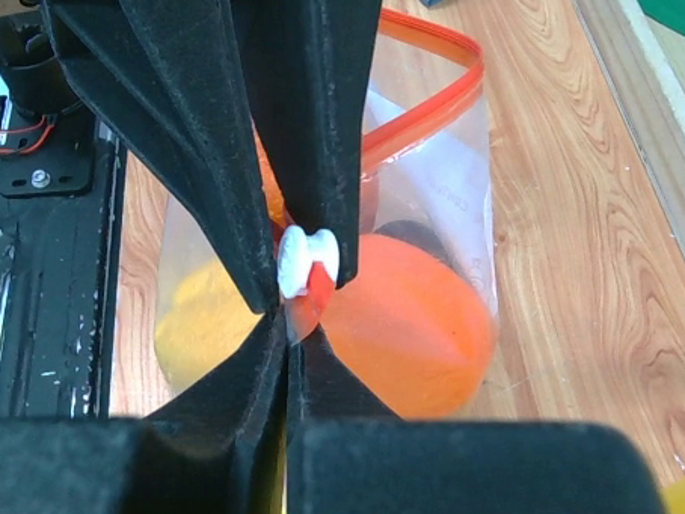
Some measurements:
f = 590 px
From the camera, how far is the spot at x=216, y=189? 11.7 cm.
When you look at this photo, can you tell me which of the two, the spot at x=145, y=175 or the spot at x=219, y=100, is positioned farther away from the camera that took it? The spot at x=145, y=175.
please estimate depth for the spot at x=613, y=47 50.0 cm.
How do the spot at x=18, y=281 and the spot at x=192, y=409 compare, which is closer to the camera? The spot at x=192, y=409.
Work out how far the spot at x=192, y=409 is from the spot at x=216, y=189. 5.0 cm.
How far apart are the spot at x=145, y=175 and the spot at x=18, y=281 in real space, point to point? 12.0 cm.
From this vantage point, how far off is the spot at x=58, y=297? 39.9 cm.
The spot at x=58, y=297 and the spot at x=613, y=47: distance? 48.5 cm.
